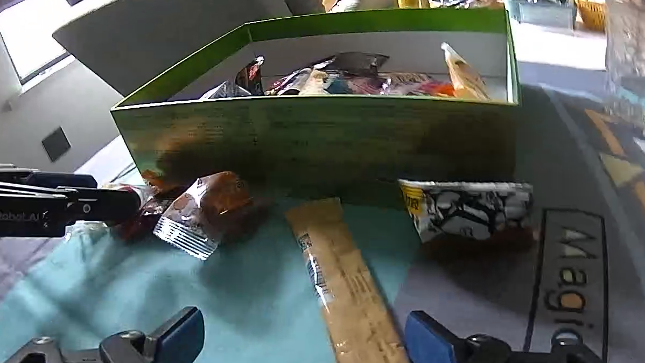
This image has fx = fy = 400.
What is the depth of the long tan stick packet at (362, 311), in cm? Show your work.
Actual span ≈ 2.8 cm
Endpoints: (327, 327), (385, 301)
Span in the image = √((385 − 327)² + (327 − 301)²) = 64 px
Depth = focal length × actual span / span in the image = 400 × 2.8 / 64 = 17.5 cm
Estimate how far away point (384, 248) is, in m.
0.201
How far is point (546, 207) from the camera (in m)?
0.194
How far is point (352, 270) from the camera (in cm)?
18.4
